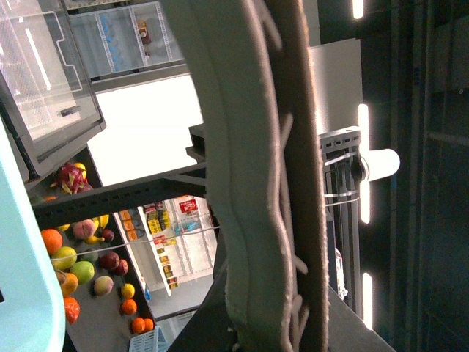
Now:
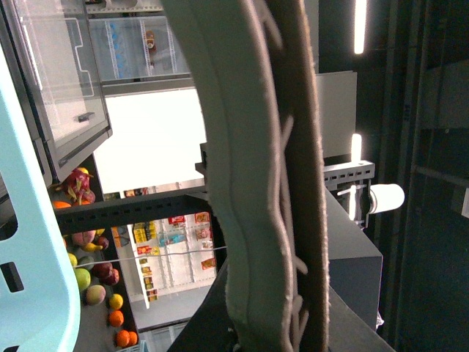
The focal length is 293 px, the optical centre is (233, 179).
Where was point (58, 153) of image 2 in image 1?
[37, 148]
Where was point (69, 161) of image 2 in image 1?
[51, 156]
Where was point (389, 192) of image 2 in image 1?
[382, 158]
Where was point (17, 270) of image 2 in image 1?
out of view
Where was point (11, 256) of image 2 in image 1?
out of view
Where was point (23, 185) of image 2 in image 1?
out of view
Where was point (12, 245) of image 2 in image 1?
out of view
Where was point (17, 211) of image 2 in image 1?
out of view
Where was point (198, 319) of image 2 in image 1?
on the gripper
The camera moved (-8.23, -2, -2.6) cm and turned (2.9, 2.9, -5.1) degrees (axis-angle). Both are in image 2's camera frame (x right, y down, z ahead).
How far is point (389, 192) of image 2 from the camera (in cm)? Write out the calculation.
Same point in image 1: (382, 158)
Lens distortion: small
Corrected for the turn = (382, 158) rotated by (-2.9, -2.9, 5.1) degrees = (364, 186)
Shift in x = 364 − 389 = -25 px
Pixels from centre = 364 − 233 = 131 px
Depth = (focal length × move right − pixels from centre × move ahead) / shift = (293 × (-8.23) − 131 × (-2.6)) / (-25) = (-2411.39 − (-340.6)) / (-25) = -2070.79 / (-25) = 82.8 cm
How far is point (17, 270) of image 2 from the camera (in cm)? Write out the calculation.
Same point in image 1: out of view, so can't triangulate
Depth ≈ 20.9 cm
